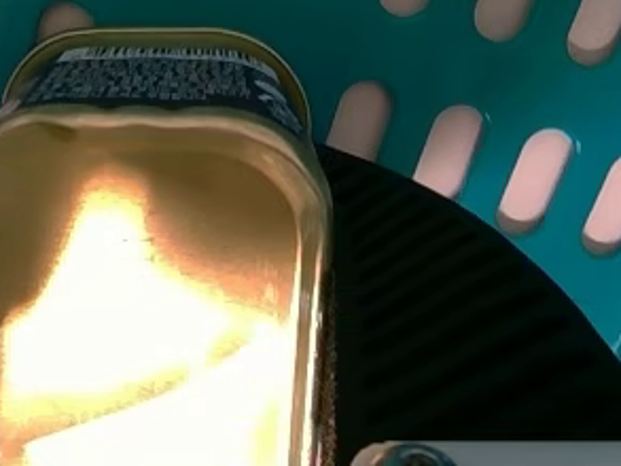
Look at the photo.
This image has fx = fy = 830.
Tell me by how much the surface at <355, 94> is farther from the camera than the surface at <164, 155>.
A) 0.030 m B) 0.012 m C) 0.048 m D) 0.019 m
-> C
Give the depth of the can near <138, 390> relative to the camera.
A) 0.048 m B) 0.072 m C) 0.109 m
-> C
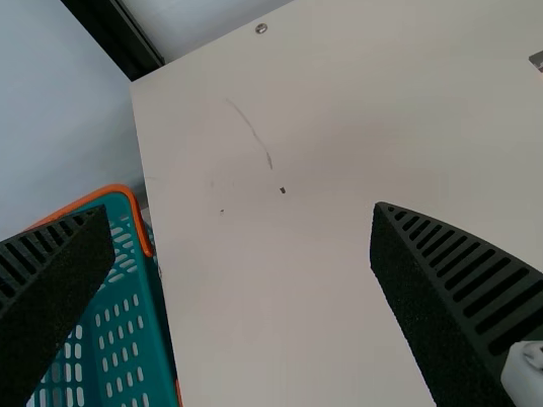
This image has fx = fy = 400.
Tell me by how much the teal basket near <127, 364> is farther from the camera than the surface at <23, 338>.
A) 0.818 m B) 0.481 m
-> B
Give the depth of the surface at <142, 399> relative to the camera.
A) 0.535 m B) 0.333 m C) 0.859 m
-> A
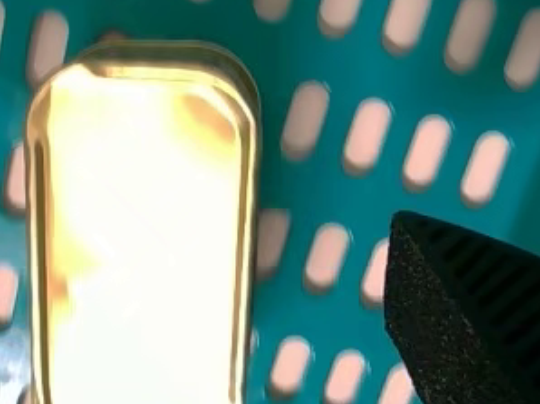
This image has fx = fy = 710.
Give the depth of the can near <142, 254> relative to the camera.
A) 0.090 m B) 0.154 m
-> B
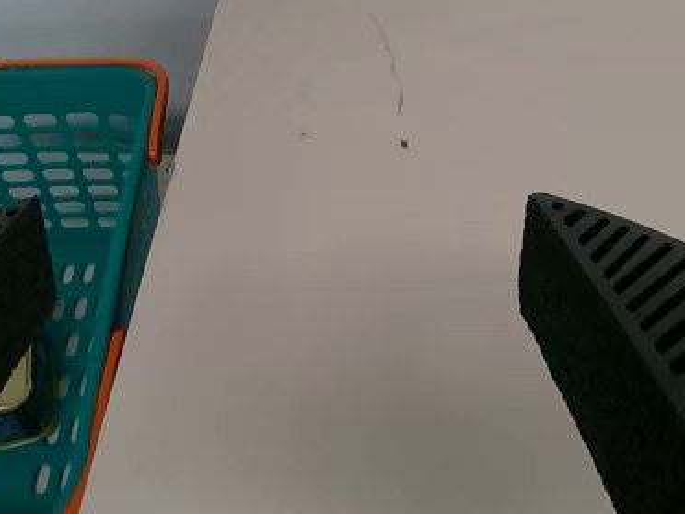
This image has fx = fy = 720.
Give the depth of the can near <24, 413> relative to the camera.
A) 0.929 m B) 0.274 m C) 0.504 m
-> C
